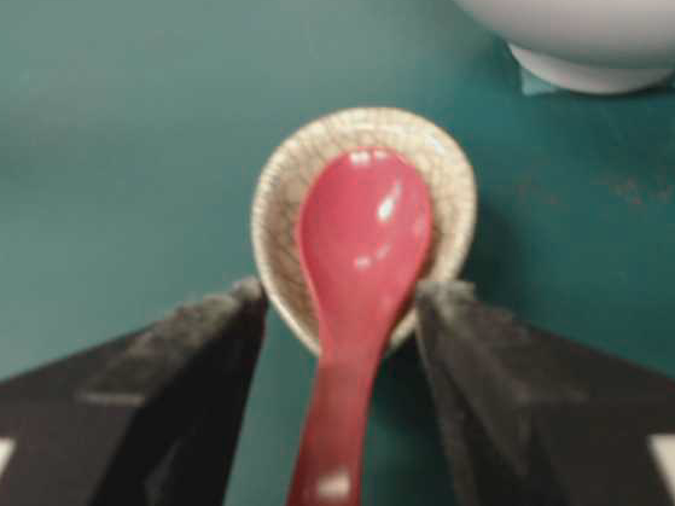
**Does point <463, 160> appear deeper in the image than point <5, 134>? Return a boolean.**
false

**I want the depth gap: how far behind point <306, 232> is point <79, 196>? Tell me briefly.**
Roughly 4.5 cm.

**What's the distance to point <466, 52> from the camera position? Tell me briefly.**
About 31.4 cm from the camera.

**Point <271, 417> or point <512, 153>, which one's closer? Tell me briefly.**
Point <271, 417> is closest.

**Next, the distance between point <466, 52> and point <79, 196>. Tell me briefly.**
Best guess: 15.9 cm.

